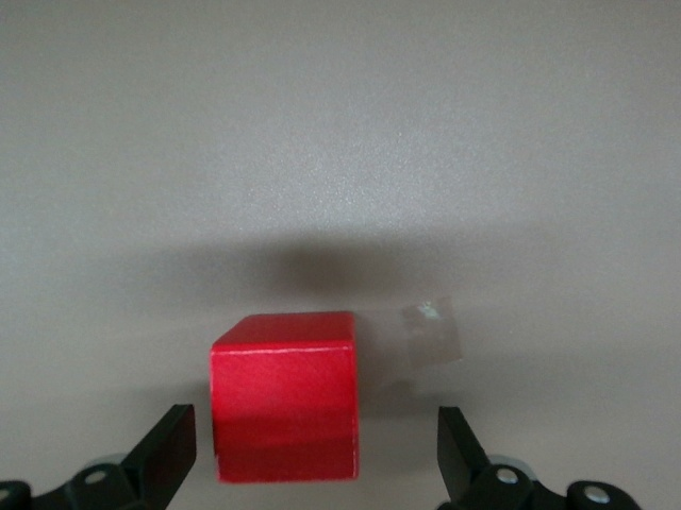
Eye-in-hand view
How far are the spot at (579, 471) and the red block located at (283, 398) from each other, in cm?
14.6 cm
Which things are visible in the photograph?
A red block, two black gripper fingers and a translucent patch on a grey surface
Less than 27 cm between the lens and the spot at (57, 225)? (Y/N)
Y
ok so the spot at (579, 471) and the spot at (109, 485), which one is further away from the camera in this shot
the spot at (579, 471)
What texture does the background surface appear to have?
Fine, slightly speckled grain
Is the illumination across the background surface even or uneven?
Uneven
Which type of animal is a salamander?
An amphibian
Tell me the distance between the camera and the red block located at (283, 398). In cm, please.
13.0 cm
